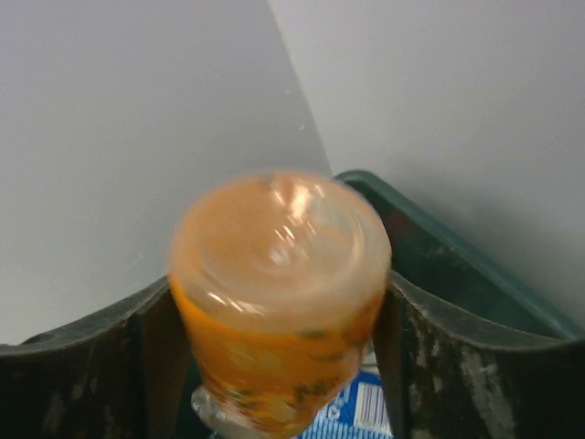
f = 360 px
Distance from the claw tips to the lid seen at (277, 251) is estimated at 23 millimetres.
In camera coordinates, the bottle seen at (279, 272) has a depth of 122 millimetres.
